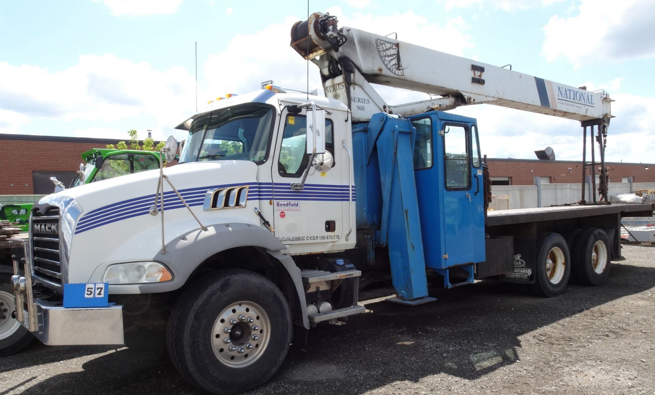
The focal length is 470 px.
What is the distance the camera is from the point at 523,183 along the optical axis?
40531 millimetres

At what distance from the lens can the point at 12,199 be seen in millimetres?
17031

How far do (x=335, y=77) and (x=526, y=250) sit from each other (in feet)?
14.3

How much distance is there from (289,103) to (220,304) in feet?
7.22

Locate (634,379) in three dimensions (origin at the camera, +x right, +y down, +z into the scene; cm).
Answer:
(292, 173, 444)

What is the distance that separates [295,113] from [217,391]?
108 inches

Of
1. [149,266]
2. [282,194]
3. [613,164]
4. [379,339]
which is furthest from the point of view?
[613,164]

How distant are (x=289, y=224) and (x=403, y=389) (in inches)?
75.5

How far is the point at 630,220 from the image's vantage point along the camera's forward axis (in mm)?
13898

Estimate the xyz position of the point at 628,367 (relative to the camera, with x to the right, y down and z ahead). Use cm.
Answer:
(307, 173, 475)

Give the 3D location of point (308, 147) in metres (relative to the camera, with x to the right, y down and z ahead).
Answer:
(-0.18, -0.48, 4.47)

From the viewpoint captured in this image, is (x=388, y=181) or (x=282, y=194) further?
(x=388, y=181)

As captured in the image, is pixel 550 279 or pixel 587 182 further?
pixel 587 182

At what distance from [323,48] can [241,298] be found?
346cm

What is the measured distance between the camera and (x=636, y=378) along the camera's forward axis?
445cm

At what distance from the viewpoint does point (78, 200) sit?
12.8 ft

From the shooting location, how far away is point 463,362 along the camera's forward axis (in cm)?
493

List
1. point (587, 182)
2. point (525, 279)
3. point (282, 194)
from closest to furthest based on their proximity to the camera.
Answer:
point (282, 194) → point (525, 279) → point (587, 182)

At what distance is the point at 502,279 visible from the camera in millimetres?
8016

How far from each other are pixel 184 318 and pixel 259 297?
2.24 feet

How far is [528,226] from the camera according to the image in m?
7.77

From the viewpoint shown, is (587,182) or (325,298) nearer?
(325,298)

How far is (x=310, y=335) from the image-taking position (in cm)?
595
